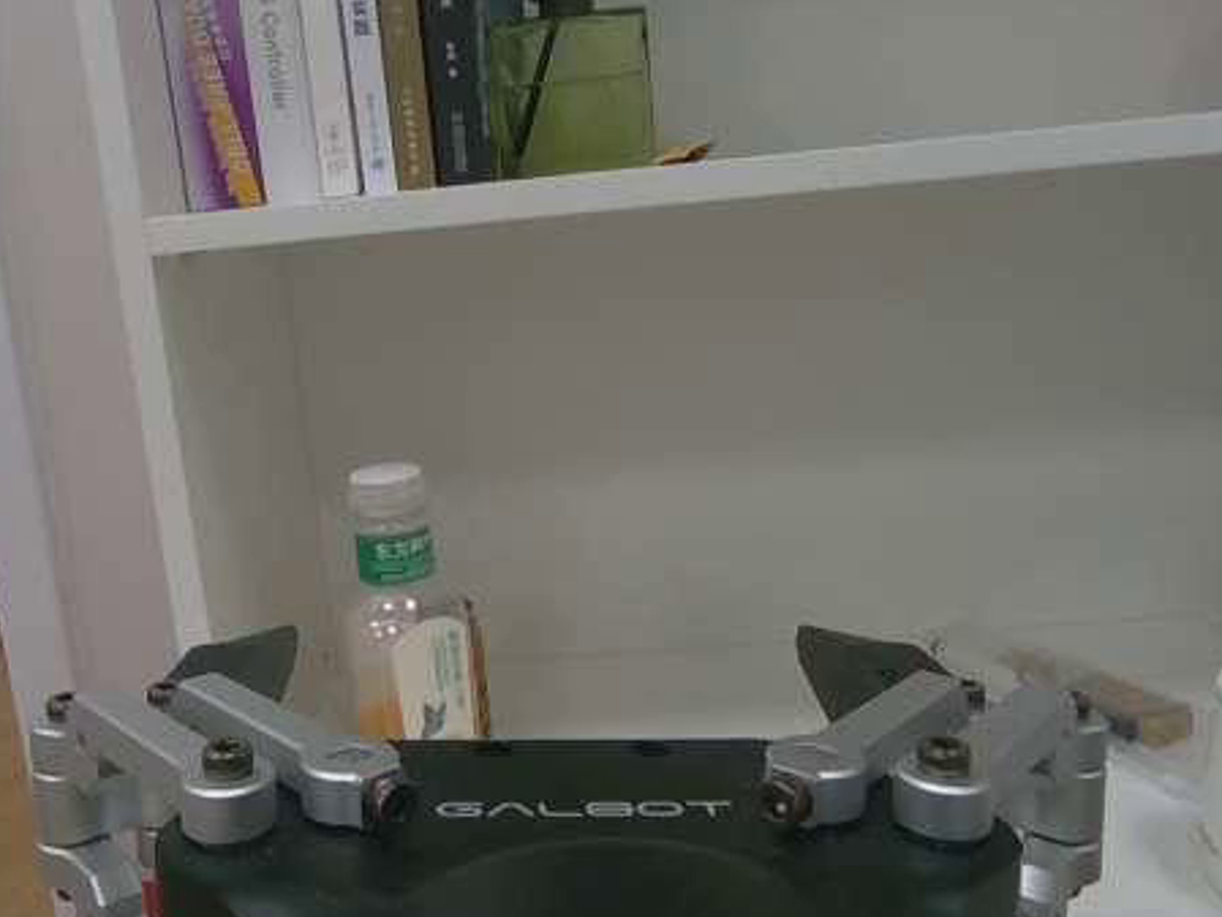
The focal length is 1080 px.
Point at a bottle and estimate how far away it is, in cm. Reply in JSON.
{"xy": [415, 646], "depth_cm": 55.3}
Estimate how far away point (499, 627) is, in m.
0.80
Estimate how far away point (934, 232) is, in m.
0.72
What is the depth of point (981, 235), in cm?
71.9
